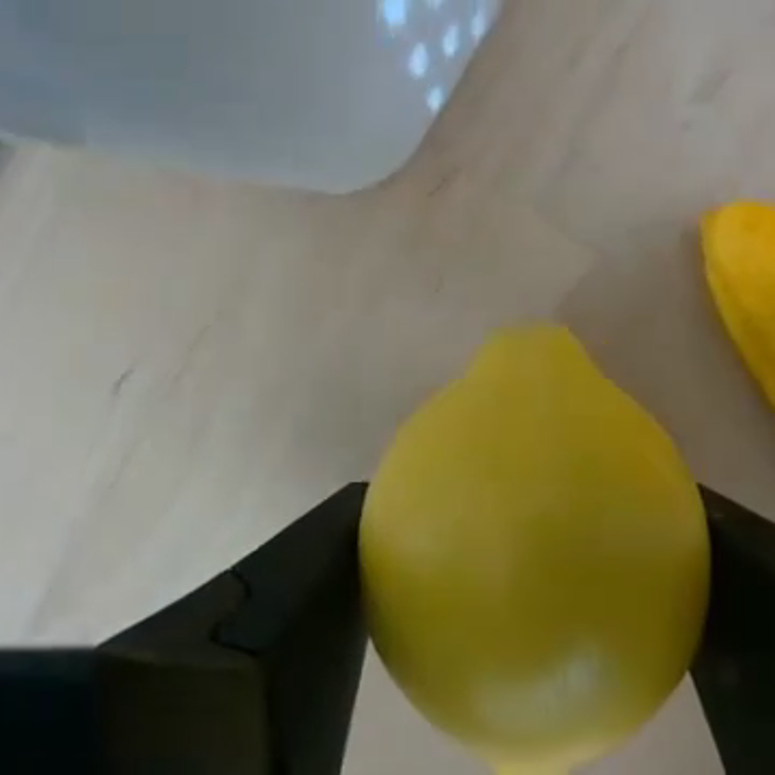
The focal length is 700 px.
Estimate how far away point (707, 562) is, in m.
0.079
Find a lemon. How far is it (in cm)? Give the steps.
Location: (532, 530)
Endpoints: (402, 425), (664, 696)
Span in the image = √((664 − 402)² + (696 − 425)²) = 377 px
True span ≈ 3.9 cm
Distance from the camera = focal length × true span ÷ span in the image = 700 × 3.9 ÷ 377 = 7.2 cm
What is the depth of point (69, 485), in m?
0.123
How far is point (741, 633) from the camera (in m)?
0.074
